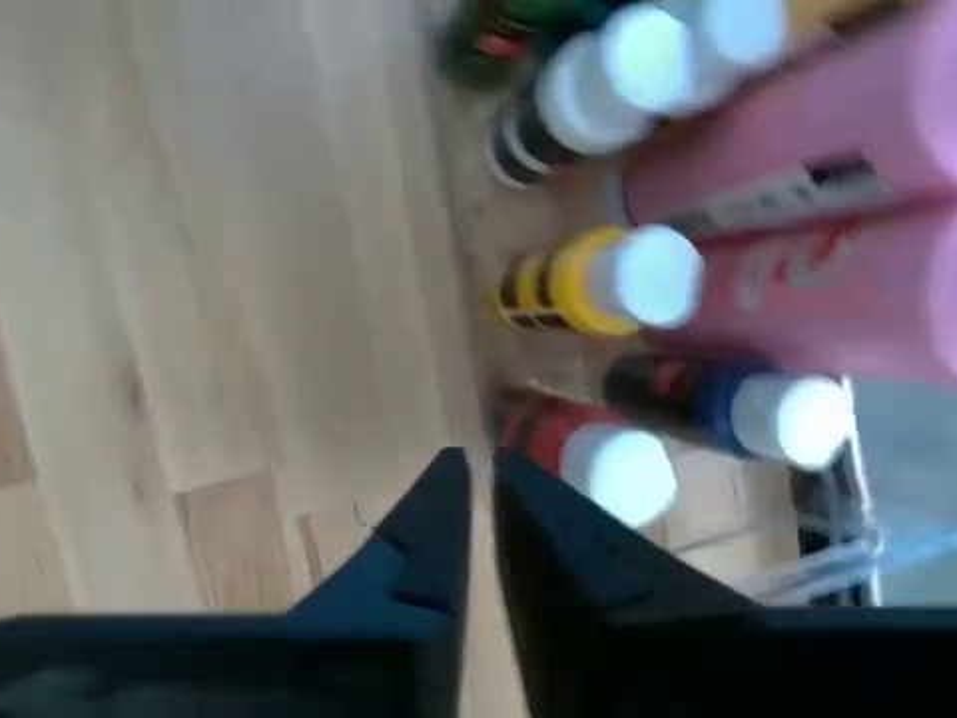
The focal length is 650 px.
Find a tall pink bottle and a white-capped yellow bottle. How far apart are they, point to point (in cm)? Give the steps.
Tall pink bottle: at (908, 118), depth ≈ 15.3 cm
White-capped yellow bottle: at (603, 288), depth ≈ 18.4 cm
Gap across the image ≈ 7.5 cm
Depth gap = 18.4 - 15.3 = 3.1 cm
Distance = sqrt(gap across the image^2 + depth gap^2) = sqrt(7.5^2 + 3.1^2) = 8.1 cm
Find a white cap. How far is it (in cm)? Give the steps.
Location: (617, 465)
Edges: (570, 434), (673, 502)
Size in the image = sqrt((673 - 570)^2 + (502 - 434)^2) = 123 px
Real size ≈ 3.4 cm
Depth = focal length * real size / size in the image = 650 * 3.4 / 123 = 18.0 cm
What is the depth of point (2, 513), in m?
0.236
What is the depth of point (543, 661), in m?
0.073
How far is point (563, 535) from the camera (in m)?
0.072
